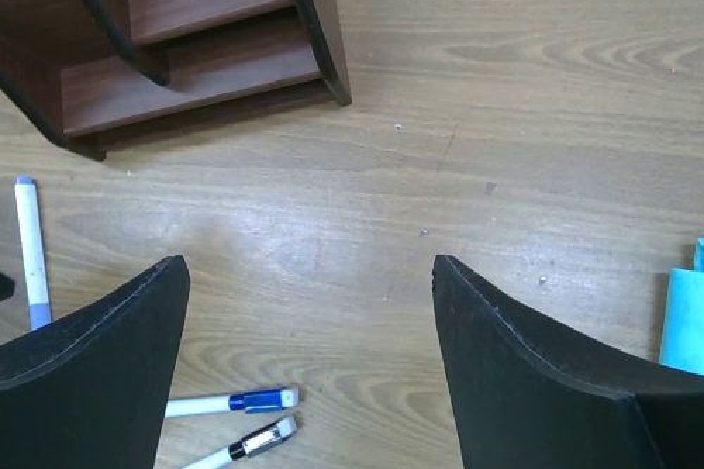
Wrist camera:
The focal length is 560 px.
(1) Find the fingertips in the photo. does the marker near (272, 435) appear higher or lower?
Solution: lower
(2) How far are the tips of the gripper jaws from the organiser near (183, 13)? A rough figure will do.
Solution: about 0.20 meters
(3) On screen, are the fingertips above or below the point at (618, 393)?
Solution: above
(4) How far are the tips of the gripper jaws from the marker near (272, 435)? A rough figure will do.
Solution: about 0.20 meters
